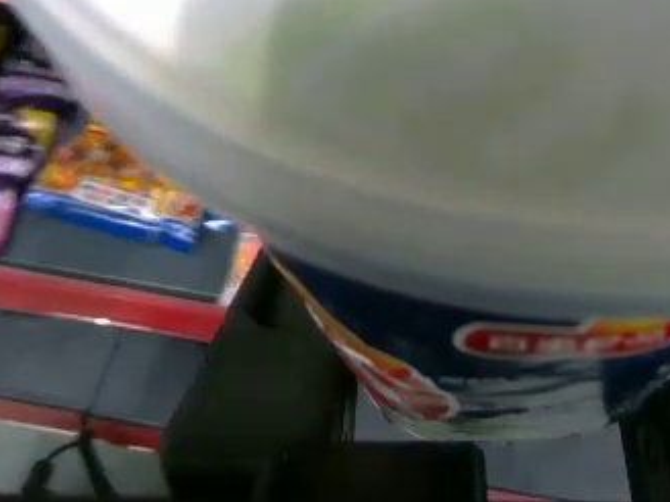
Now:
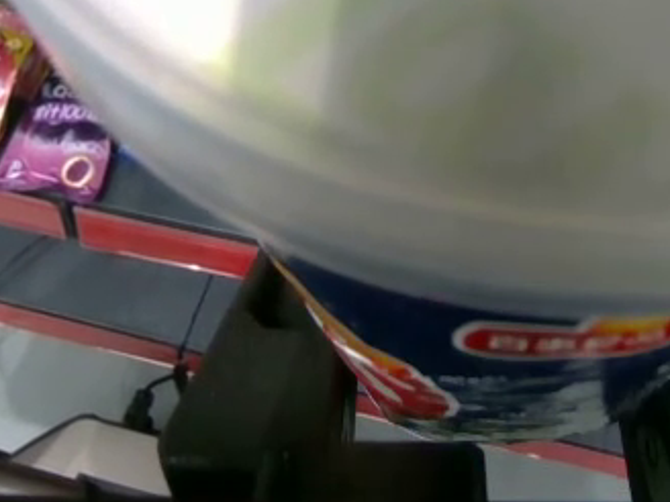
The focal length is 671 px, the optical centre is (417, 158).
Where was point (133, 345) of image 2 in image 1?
[31, 414]
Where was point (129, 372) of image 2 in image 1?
[25, 443]
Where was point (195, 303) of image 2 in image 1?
[102, 363]
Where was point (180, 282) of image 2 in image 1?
[87, 341]
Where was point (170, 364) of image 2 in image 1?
[74, 431]
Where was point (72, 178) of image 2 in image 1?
out of view
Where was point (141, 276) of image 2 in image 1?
[43, 337]
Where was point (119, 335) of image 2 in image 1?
[16, 403]
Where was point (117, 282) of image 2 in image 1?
[15, 345]
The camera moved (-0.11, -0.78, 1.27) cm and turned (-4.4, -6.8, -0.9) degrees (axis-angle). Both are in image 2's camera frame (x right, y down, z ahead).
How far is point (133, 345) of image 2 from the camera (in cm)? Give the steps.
In image 1: (31, 414)
Lens distortion: small
Corrected for the turn = (31, 414) rotated by (4.4, 6.8, 0.9) degrees = (135, 339)
Parallax in y = 339 − 345 = -6 px, too small to triangulate
Depth by eye ≈ 100.9 cm
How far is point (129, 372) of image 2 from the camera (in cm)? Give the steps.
In image 1: (25, 443)
Lens distortion: small
Corrected for the turn = (25, 443) rotated by (4.4, 6.8, 0.9) degrees = (131, 365)
Parallax in y = 365 − 372 = -7 px, too small to triangulate
Depth by eye ≈ 102.7 cm
